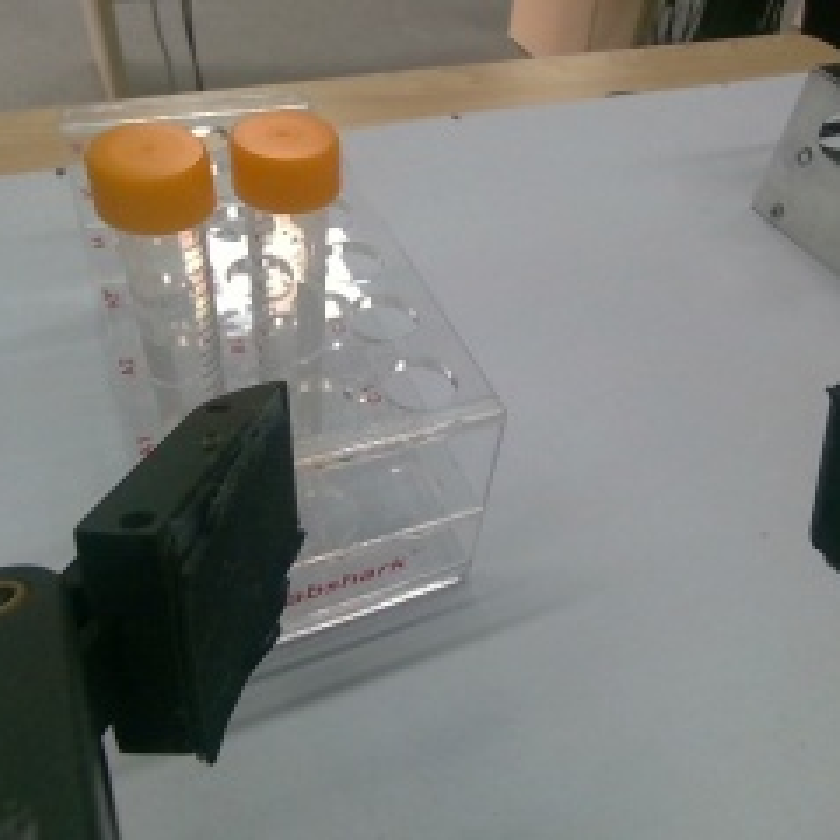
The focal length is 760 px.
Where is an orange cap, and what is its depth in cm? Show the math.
Position in the image: (148, 159)
Edges: (89, 178), (211, 178)
Apparent size = 211 - 89 = 122 px
Actual size ≈ 2.0 cm
Distance = focal length × actual size / apparent size = 760 × 2.0 / 122 = 12.5 cm
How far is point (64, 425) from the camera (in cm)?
24.3
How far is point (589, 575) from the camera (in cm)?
22.9
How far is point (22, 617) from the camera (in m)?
0.061
